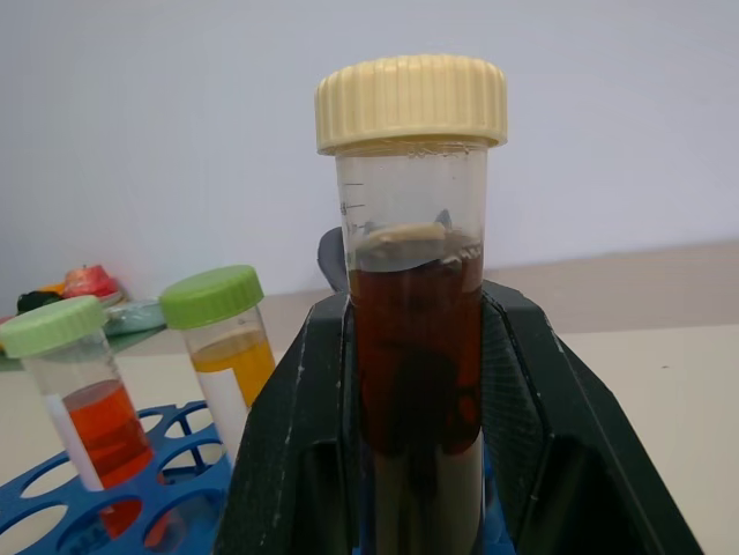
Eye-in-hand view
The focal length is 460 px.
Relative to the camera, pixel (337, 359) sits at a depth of 3 inches.
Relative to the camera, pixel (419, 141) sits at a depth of 3 inches.
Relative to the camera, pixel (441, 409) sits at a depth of 3 inches.
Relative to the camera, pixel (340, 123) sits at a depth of 3 inches.
